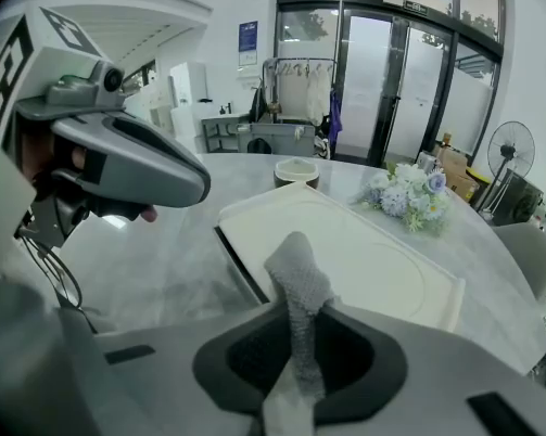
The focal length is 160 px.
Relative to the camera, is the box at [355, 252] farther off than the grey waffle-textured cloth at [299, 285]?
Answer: yes
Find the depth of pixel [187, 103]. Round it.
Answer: roughly 7 ft
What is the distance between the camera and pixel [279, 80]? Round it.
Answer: roughly 7 ft
